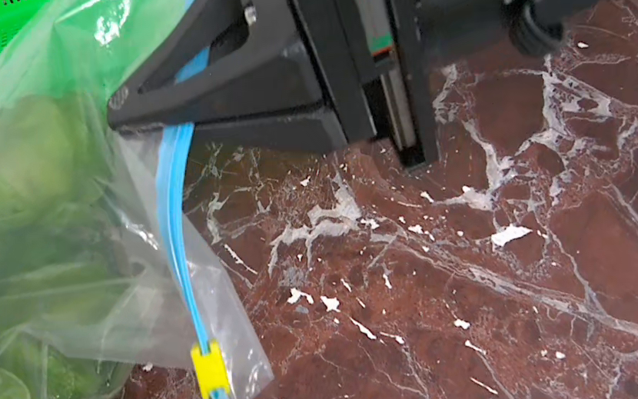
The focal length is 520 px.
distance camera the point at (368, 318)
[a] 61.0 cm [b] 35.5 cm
b

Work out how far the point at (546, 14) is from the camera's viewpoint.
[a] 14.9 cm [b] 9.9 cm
a

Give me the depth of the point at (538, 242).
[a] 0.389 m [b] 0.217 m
a

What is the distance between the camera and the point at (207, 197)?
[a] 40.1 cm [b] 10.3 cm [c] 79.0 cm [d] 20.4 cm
a

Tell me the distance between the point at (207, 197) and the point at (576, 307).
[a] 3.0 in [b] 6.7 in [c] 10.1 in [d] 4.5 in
c

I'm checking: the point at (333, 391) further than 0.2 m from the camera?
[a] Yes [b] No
a

